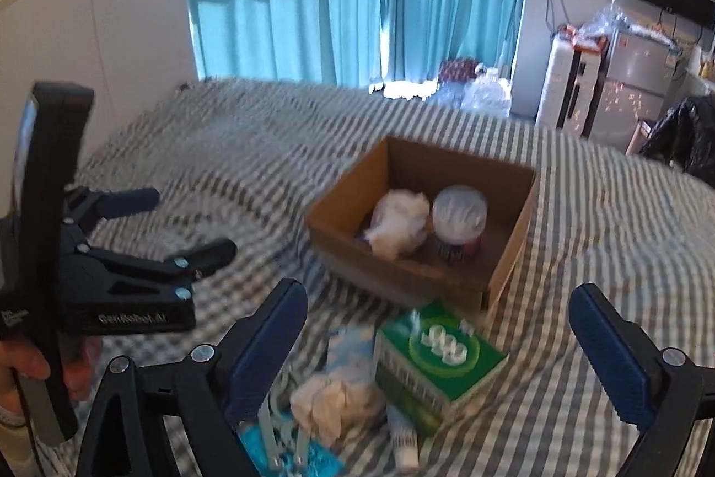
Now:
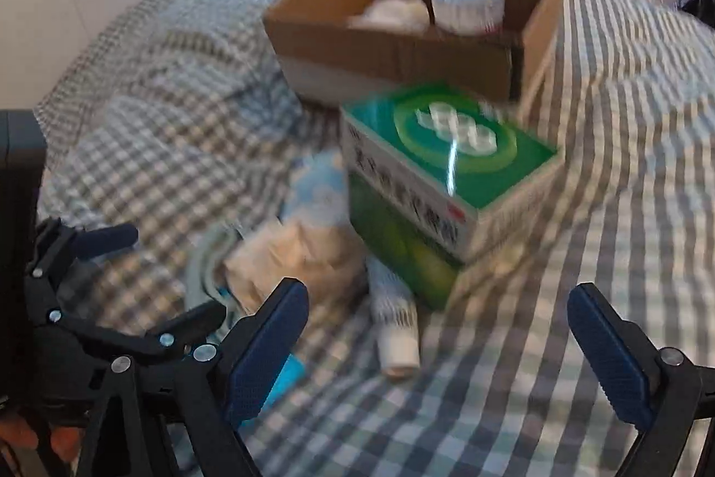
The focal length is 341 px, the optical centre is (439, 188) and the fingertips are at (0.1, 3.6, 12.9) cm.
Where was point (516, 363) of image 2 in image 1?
[471, 467]
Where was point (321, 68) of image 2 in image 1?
[351, 266]
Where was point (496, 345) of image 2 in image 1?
[461, 457]
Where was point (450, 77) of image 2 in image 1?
[442, 296]
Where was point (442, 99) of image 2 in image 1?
[437, 322]
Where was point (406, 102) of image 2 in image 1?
[415, 325]
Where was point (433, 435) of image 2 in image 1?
out of view
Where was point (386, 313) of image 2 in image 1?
[399, 438]
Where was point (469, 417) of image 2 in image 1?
out of view
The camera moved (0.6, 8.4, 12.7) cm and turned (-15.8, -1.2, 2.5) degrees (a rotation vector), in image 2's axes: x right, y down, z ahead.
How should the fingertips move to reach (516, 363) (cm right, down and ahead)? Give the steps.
Same point in image 1: (471, 467)
Lens distortion: too large to triangulate
Depth ≈ 13.7 cm
Right of the camera ≈ 3.5 cm
Down from the camera ≈ 7.9 cm
From the fingertips = (right, down, depth) - fingertips = (3.5, 7.9, 13.7) - (0.1, 3.6, 12.9) = (3.4, 4.3, 0.8) cm
Would the fingertips close on that exact spot? no
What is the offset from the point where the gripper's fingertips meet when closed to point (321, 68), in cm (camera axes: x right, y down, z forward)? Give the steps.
Same point in image 1: (351, 266)
Lens distortion: too large to triangulate
Depth ≈ 24.8 cm
Right of the camera ≈ -9.4 cm
Down from the camera ≈ -9.6 cm
From the fingertips = (right, down, depth) - fingertips = (-9.4, -9.6, 24.8) - (0.1, 3.6, 12.9) = (-9.5, -13.2, 11.9) cm
Would the fingertips close on that exact spot? no
